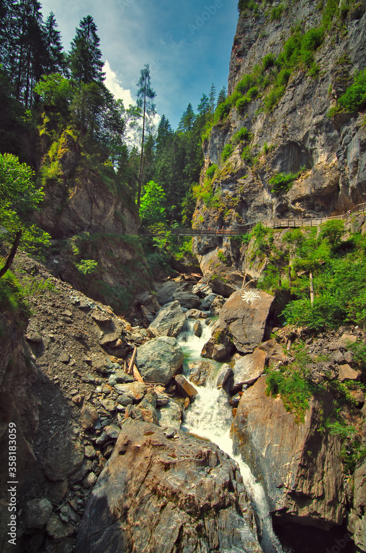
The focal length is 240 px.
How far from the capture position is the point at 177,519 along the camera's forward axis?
5453 millimetres

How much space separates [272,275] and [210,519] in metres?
13.8

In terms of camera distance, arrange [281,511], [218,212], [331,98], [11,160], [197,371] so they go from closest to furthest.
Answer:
[11,160]
[281,511]
[197,371]
[331,98]
[218,212]

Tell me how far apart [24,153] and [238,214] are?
21108 mm

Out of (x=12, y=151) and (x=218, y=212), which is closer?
(x=12, y=151)

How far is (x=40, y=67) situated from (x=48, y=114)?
8.73 meters

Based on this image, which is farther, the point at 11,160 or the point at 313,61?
the point at 313,61

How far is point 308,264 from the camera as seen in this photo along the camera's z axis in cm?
1432

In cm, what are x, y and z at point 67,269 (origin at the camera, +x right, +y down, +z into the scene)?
(-816, -49, 1664)

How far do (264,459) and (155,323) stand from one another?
1028 centimetres

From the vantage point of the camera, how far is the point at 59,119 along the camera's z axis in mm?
19688

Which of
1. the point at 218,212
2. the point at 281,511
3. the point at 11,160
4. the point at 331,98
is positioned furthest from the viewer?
the point at 218,212

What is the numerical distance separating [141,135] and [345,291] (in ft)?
95.6

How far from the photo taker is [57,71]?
79.8 feet

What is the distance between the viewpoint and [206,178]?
119 feet

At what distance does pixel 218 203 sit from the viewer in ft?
100

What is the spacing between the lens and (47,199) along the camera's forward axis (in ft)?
59.3

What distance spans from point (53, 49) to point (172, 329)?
30.4 m

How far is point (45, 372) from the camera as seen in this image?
8352 mm

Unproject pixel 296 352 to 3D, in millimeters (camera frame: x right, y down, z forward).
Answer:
(5026, 3380, 10500)

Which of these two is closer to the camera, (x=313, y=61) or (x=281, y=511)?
(x=281, y=511)

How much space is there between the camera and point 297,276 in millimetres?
15070

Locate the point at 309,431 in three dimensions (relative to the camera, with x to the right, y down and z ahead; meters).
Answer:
(4.27, 5.24, 7.98)
